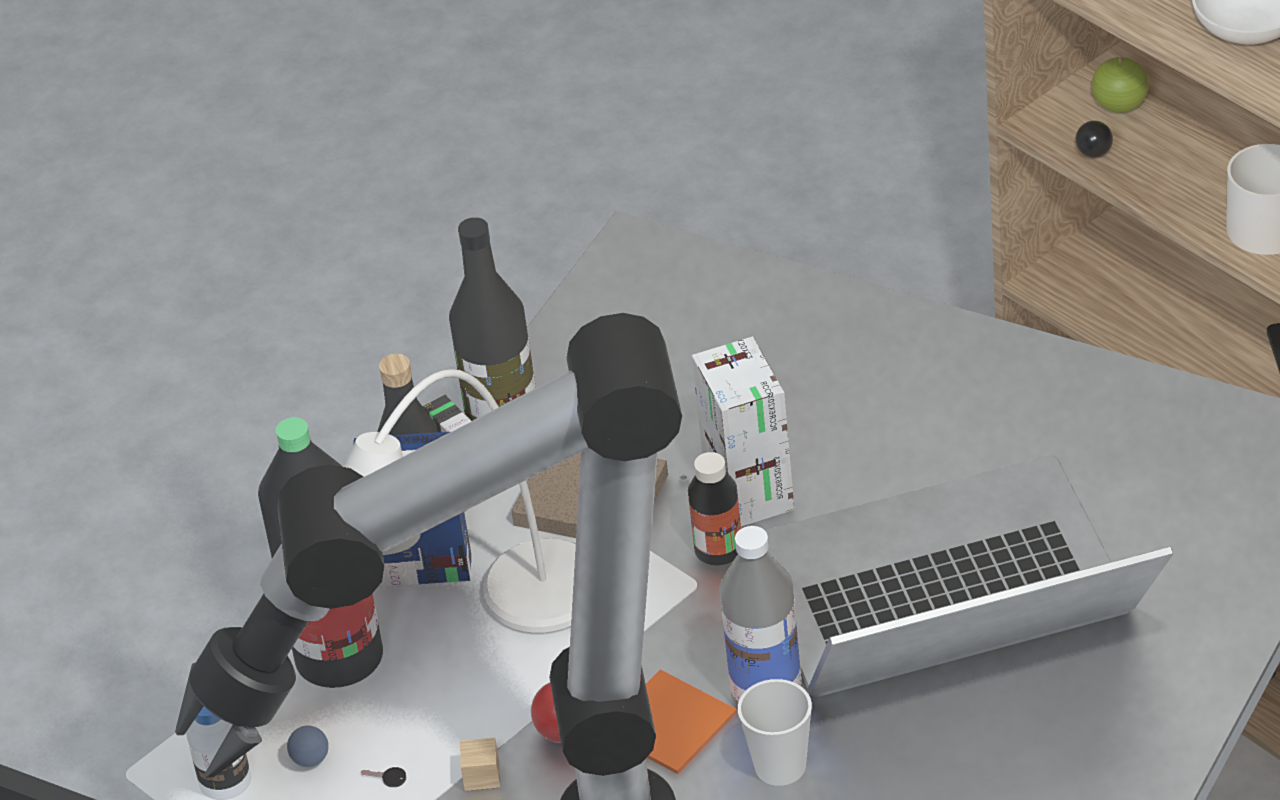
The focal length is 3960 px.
What is the distance between the bottle at (x=488, y=327) and the cup at (x=776, y=729), measured point to point? Roughly is fine.
=> 51 centimetres.
I'd like the distance from the camera to the laptop at (x=947, y=567). Roughly is fine.
=> 389 centimetres.
Tell me how far it is between the laptop at (x=947, y=567) and the ball at (x=307, y=746). Roughly is fine.
=> 65 centimetres.
If I'm looking through this camera, how far away is the cup at (x=776, y=729)? Roughly is fine.
=> 374 centimetres.
